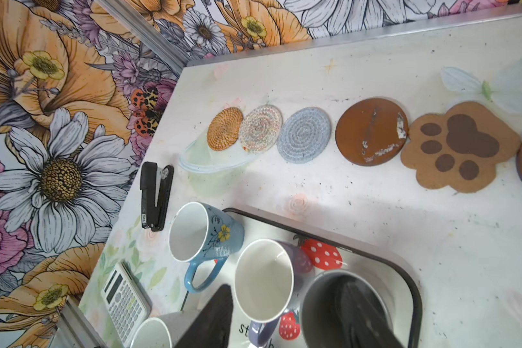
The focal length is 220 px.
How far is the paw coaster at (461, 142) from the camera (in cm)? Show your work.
True size ≈ 12.6 cm
Opposite edges: (423, 186), (487, 110)
Apparent size = √((487 - 423)² + (186 - 110)²) = 99 px
Distance from the camera = focal length × true size / apparent size = 220 × 12.6 / 99 = 28.0 cm
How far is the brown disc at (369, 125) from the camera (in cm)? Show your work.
True size ≈ 11.0 cm
Opposite edges: (359, 101), (385, 162)
Apparent size = √((385 - 359)² + (162 - 101)²) = 66 px
Distance from the camera = focal length × true size / apparent size = 220 × 11.0 / 66 = 36.7 cm
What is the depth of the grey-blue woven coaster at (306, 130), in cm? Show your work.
True size ≈ 10.9 cm
Opposite edges: (291, 162), (318, 108)
Apparent size = √((318 - 291)² + (162 - 108)²) = 60 px
Distance from the camera = focal length × true size / apparent size = 220 × 10.9 / 60 = 40.0 cm
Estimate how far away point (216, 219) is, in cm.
32.3
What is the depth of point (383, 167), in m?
0.329
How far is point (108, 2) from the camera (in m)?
0.574
